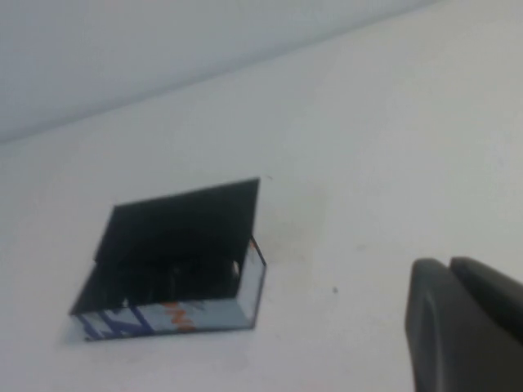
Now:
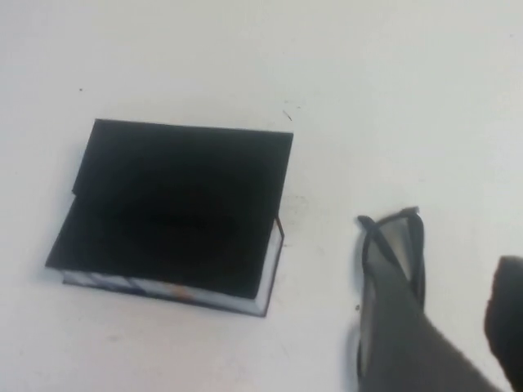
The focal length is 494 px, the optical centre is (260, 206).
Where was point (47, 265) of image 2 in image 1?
[70, 314]
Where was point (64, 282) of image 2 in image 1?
[86, 339]
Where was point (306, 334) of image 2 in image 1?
[288, 330]
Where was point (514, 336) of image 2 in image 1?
on the gripper
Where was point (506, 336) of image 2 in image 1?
on the gripper
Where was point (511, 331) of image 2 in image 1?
on the gripper
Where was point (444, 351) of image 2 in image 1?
on the gripper
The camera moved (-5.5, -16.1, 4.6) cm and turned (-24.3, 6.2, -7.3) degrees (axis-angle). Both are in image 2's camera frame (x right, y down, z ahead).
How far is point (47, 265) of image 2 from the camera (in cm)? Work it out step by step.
In image 1: (70, 314)
Lens distortion: small
Corrected for the turn = (70, 314) rotated by (24.3, -6.2, 7.3) degrees = (4, 71)
Shift in y = 71 − 265 = -194 px
Pixels from centre = 71 − 206 = -135 px
Depth = (focal length × move down − pixels from centre × move ahead) ÷ shift = (494 × (-16.1) − (-135) × 4.6) ÷ (-194) = (-7953.4 − (-621)) ÷ (-194) = -7332.4 ÷ (-194) = 37.8 cm
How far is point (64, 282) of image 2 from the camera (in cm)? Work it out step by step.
In image 1: (86, 339)
Lens distortion: small
Corrected for the turn = (86, 339) rotated by (24.3, -6.2, 7.3) degrees = (23, 100)
Shift in y = 100 − 282 = -182 px
Pixels from centre = 100 − 206 = -106 px
Depth = (focal length × move down − pixels from centre × move ahead) ÷ shift = (494 × (-16.1) − (-106) × 4.6) ÷ (-182) = (-7953.4 − (-487.6)) ÷ (-182) = -7465.8 ÷ (-182) = 41.0 cm
